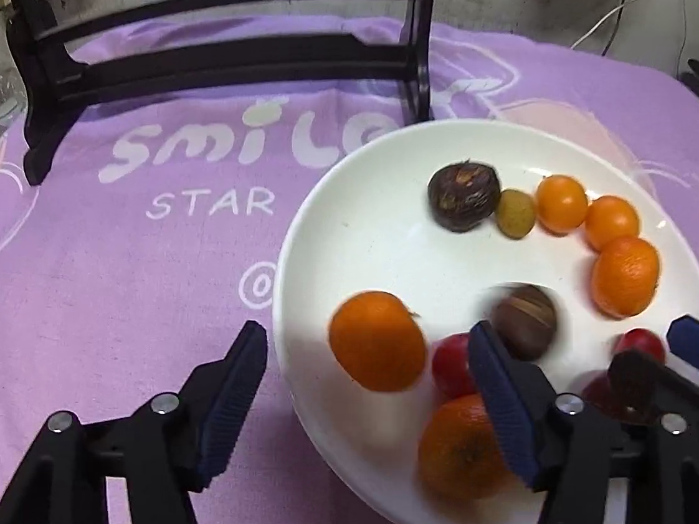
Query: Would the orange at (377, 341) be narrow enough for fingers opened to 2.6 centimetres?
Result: nope
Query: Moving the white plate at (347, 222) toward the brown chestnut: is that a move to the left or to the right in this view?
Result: right
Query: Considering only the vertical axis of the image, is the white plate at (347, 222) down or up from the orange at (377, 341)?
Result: up
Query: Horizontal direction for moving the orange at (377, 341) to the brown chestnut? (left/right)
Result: right
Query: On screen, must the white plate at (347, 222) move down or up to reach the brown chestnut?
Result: down
